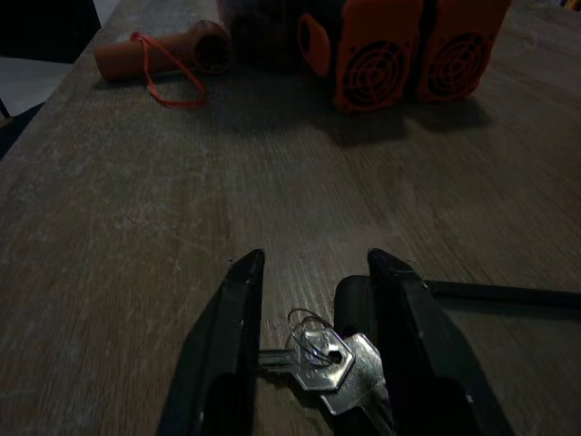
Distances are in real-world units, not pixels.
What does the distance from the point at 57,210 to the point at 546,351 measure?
0.239m

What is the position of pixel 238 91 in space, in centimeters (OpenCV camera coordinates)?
(-4.5, -10.9, 31.0)

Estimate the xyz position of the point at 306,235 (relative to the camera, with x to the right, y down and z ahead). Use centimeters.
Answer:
(0.8, 0.8, 18.2)

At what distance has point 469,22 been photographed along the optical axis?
0.250 metres

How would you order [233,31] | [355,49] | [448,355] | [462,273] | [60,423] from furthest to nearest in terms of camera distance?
[233,31] → [355,49] → [462,273] → [60,423] → [448,355]

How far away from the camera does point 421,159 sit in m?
0.234

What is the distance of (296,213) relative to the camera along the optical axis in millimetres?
195

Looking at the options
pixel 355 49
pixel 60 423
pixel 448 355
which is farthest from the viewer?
pixel 355 49

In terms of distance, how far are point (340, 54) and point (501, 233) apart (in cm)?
15.1

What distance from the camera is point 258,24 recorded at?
32.0 cm

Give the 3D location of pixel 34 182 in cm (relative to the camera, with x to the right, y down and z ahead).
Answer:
(-15.6, -2.2, 21.8)

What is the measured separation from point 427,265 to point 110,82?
1.006 feet

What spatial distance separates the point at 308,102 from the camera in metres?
0.295

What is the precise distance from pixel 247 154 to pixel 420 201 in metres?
0.112

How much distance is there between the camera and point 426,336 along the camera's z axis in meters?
0.071

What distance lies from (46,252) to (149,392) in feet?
0.314

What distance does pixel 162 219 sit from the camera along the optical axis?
0.637 ft

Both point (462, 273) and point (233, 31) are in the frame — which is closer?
point (462, 273)

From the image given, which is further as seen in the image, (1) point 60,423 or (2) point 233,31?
(2) point 233,31

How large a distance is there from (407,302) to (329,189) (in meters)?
0.137

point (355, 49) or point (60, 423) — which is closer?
point (60, 423)

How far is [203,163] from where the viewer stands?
0.233 metres

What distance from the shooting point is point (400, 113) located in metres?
0.279
